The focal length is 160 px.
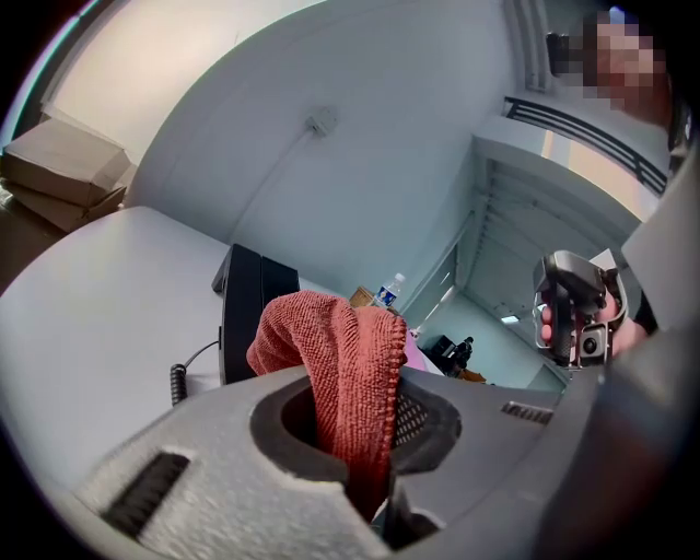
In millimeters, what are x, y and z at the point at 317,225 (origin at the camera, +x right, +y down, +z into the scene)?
(-136, -226, 670)

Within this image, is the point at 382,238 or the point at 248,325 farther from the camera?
the point at 382,238

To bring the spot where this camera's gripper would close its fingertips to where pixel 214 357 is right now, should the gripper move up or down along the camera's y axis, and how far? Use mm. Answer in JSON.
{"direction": "down", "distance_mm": 39}

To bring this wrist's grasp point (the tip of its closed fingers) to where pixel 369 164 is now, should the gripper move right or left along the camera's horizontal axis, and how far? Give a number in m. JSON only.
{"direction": "right", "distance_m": 0.075}

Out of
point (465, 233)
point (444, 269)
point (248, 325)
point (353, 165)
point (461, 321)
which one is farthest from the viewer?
point (461, 321)

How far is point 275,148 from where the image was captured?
40.3 centimetres

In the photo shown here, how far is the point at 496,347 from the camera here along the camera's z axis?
3.694 m

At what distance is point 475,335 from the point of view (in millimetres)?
4123

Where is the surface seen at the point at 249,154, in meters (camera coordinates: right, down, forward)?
(-0.295, -0.369, 0.373)

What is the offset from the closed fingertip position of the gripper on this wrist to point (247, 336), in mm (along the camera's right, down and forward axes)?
(-122, 10, 52)

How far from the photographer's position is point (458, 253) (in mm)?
2745

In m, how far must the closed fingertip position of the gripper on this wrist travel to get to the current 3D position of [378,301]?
0.444

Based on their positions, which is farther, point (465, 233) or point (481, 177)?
point (465, 233)

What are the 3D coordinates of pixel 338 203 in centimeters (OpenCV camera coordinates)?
(-4.9, -32.2, 66.6)

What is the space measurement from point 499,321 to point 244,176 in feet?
19.734

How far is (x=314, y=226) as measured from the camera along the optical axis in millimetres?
664

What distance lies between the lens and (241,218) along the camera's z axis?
468 millimetres

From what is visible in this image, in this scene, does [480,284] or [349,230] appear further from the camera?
[480,284]

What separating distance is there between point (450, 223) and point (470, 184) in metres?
0.477

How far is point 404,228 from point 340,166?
2.115ft

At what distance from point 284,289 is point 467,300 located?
18.577ft

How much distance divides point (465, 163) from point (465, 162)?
0.016 meters

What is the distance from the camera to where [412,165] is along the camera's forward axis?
0.767m

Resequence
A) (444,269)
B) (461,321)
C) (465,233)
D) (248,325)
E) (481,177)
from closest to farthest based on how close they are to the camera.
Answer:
(248,325) → (481,177) → (465,233) → (444,269) → (461,321)

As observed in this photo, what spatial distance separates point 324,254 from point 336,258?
8.8 cm

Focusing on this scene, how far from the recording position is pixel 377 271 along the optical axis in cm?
118.9

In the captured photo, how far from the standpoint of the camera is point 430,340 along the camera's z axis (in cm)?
478.8
